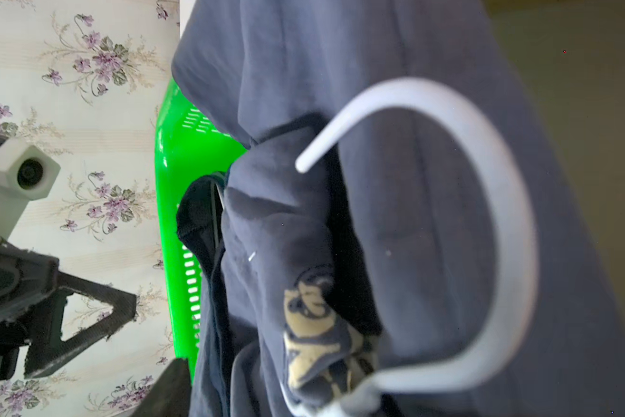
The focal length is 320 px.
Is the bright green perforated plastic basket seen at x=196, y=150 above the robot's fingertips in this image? yes
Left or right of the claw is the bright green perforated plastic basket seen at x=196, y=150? left
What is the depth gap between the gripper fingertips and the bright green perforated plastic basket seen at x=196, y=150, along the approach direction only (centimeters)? 21.3cm
